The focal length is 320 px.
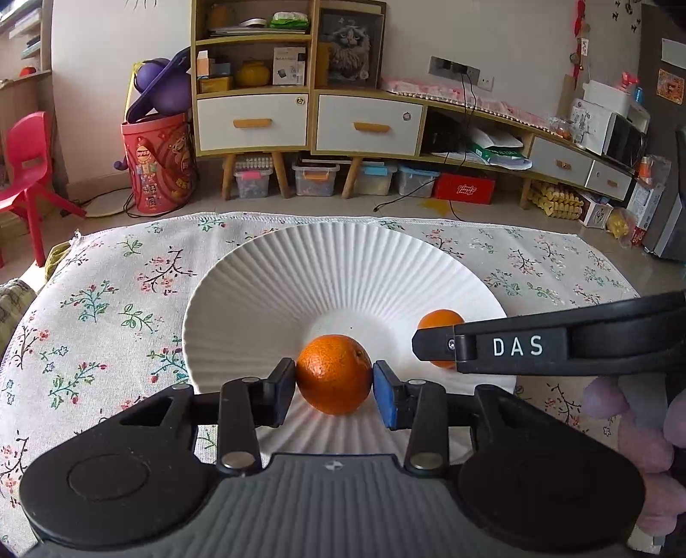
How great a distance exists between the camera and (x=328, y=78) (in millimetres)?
1005

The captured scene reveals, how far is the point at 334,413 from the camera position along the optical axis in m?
0.147

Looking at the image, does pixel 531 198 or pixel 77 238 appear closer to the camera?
pixel 77 238

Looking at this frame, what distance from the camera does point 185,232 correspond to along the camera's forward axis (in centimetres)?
28.8

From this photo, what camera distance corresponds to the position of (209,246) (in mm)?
282

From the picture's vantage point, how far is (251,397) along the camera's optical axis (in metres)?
0.100

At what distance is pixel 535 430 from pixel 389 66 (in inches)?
53.03

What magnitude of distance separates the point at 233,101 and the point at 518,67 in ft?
4.214

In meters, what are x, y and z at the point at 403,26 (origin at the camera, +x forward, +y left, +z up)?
(0.907, -0.274, 1.050)

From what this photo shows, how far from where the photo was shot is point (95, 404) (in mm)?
155

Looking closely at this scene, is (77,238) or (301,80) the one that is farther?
(301,80)

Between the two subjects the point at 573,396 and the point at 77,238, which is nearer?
the point at 573,396

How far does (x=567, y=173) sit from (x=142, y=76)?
1800 mm

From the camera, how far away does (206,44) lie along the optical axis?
27.19 inches

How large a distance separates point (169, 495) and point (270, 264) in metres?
0.199

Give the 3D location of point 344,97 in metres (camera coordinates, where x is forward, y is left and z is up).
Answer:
(0.871, -0.033, 0.619)

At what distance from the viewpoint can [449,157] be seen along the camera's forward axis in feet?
3.512

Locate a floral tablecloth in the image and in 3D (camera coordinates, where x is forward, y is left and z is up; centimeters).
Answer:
[106, 309], at (21.3, 18.5, -1.3)
